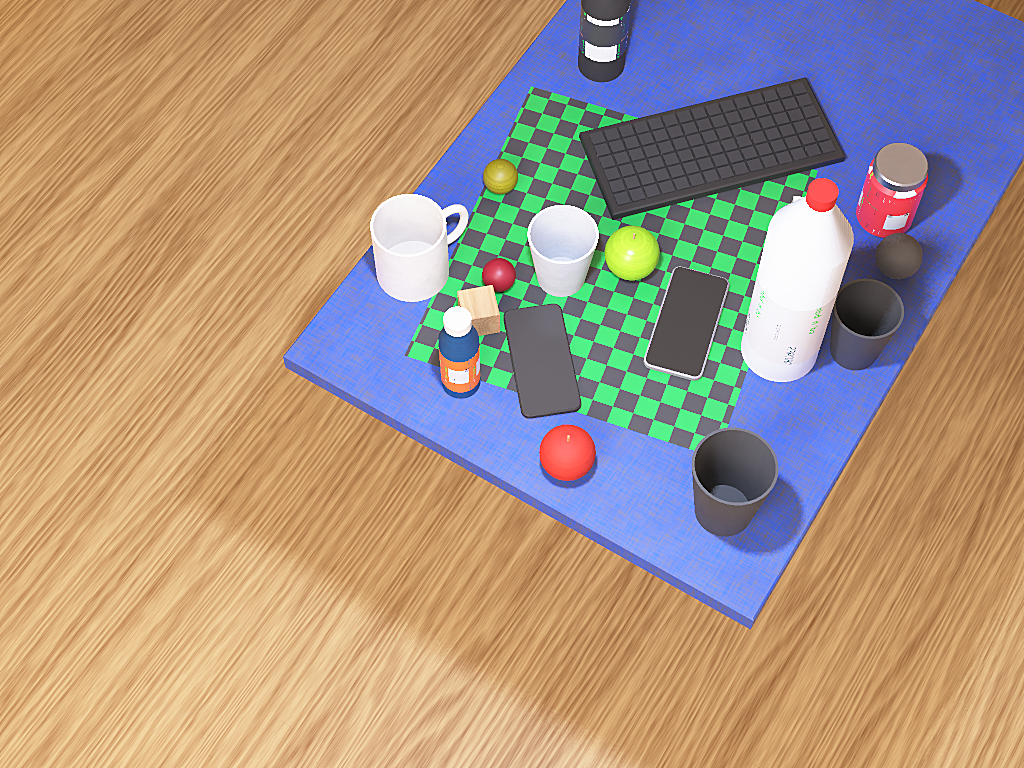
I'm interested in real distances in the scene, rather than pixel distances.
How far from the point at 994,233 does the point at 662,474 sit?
1348mm

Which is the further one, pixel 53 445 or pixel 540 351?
pixel 53 445

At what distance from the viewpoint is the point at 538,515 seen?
8.704ft

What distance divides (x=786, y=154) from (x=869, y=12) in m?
0.276

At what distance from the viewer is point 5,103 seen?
10.048 ft

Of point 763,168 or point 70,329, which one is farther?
point 70,329

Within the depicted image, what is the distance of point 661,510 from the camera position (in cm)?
179.9

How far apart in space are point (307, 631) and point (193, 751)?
0.248 meters

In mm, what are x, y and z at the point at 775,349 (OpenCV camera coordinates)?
(292, -38, 1818)

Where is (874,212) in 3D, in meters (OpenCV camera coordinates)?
(0.427, -0.202, 1.934)

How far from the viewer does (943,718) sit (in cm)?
248.9

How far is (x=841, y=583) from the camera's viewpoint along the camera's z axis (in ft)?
8.515

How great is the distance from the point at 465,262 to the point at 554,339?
0.502ft

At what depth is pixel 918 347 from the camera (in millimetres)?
2805

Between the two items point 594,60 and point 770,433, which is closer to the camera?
point 770,433

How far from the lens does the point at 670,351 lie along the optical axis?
1886mm

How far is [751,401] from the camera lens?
1.864 m
